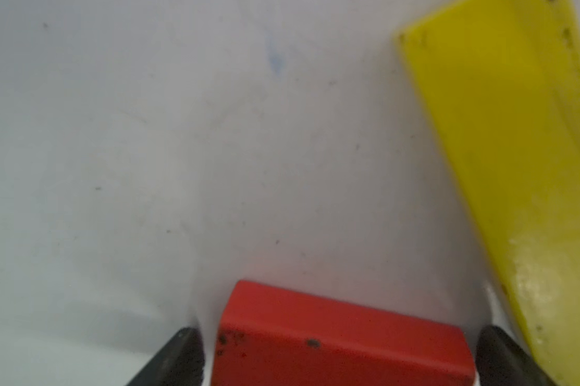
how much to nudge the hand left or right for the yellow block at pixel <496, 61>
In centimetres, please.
2.8 cm right
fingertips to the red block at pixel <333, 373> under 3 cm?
Yes
